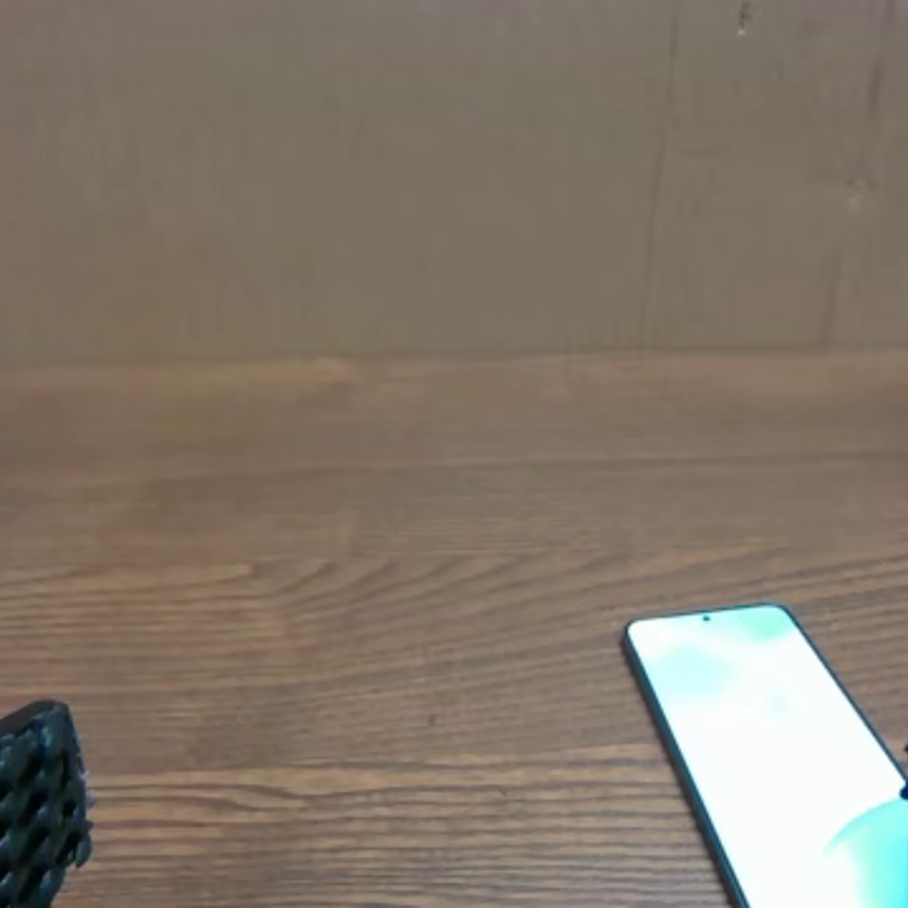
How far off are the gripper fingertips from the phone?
22.7cm.
